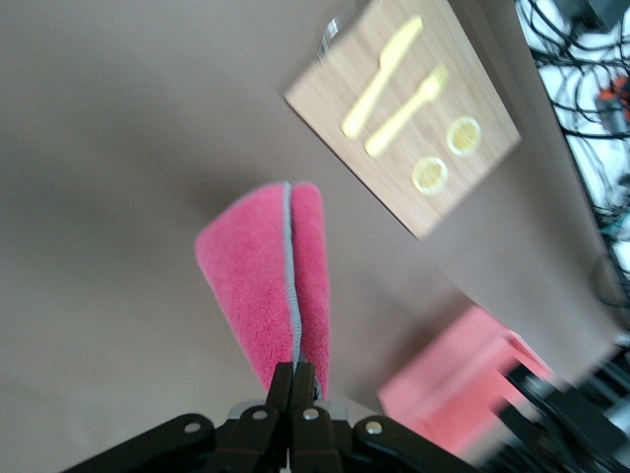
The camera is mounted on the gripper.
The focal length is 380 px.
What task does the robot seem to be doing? It seems to be picking up or moving a folded cloth.
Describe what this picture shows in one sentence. A black gripper is at a folded pink cloth with a grey edge above a grey surface, with a pink container, a wooden board with yellow utensils and lemon slices, and tangled cables nearby.
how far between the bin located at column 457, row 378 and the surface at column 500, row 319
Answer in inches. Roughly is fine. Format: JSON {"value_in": 8}
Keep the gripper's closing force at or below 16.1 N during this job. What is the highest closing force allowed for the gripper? The highest closing force allowed is 16.1 N.
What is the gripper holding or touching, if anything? A pink cloth with grey edging
